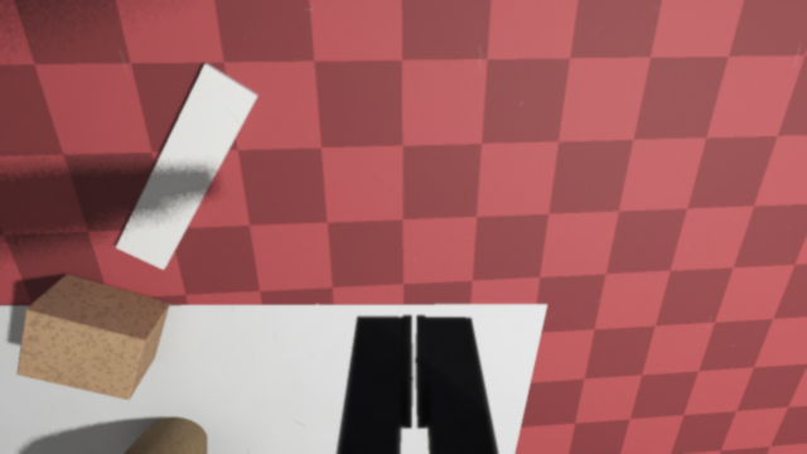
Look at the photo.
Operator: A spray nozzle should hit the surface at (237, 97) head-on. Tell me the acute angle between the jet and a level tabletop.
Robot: Approx. 90 deg.
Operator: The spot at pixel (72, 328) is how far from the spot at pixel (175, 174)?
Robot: Approx. 10.1cm.
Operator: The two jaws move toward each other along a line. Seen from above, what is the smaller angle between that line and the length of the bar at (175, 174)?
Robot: Approx. 56 deg.
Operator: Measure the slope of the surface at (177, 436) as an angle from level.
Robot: Approx. 77 deg.
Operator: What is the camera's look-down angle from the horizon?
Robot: Approx. 65 deg.
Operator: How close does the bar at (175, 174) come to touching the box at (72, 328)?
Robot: Approx. 2.5cm.
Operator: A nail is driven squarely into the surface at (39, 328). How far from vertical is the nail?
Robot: Approx. 0 deg.
